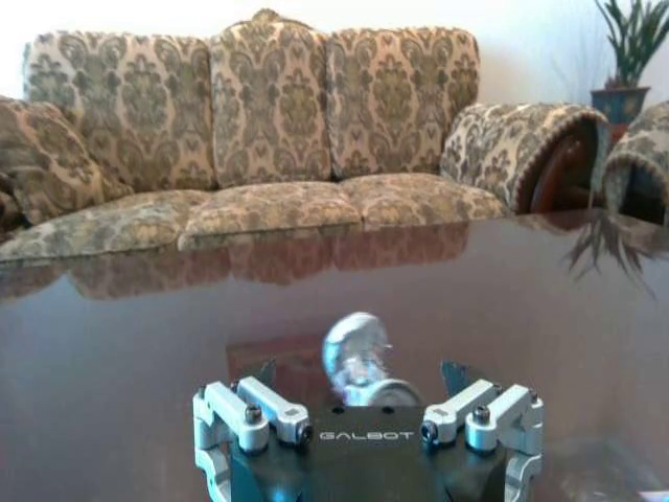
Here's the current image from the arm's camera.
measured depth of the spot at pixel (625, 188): 41 inches
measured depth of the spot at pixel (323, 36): 62 inches
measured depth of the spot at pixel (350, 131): 61 inches
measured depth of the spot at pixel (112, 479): 9 inches
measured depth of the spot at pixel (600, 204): 46 inches
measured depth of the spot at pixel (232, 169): 59 inches
